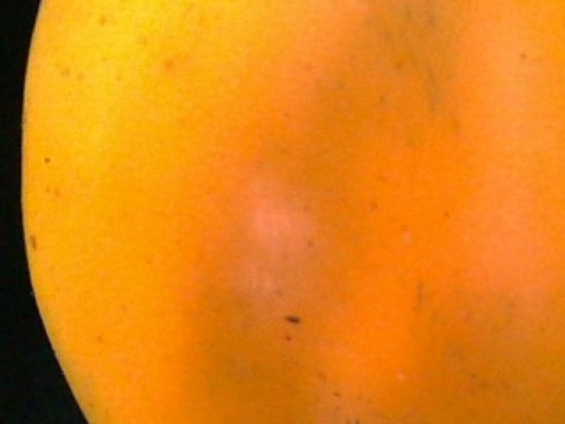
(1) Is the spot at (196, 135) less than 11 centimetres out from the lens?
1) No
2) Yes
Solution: 2
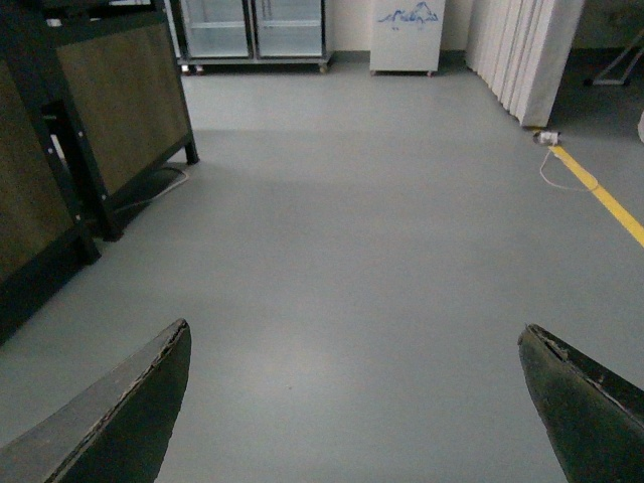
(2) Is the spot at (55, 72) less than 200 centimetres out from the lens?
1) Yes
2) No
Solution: 1
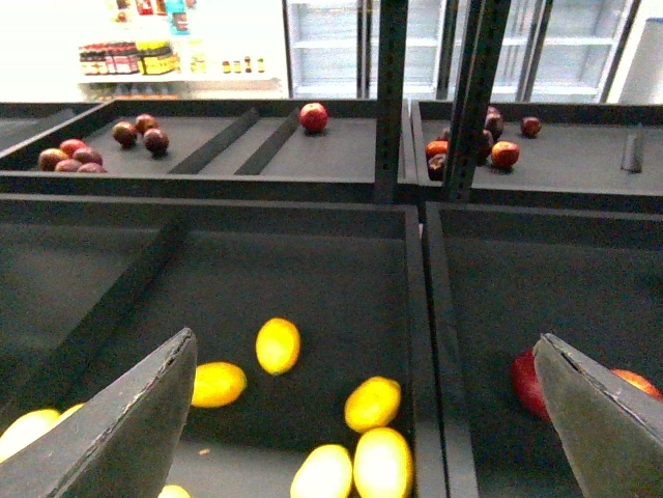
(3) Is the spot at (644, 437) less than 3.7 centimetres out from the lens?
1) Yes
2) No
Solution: 2
